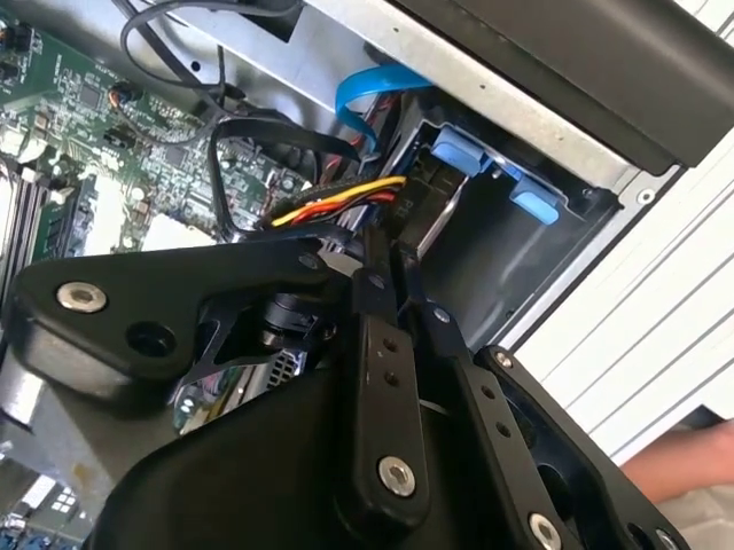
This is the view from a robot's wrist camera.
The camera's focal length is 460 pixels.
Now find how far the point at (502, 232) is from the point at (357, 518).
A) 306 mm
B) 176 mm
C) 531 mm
B)
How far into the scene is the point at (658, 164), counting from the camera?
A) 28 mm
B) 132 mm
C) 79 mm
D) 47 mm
B)
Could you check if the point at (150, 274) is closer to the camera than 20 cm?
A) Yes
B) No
A)
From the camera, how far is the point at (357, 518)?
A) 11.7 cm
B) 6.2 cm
B)
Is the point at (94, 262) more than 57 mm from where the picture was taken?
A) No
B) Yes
B)
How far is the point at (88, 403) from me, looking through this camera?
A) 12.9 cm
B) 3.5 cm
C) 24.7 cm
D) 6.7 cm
D)
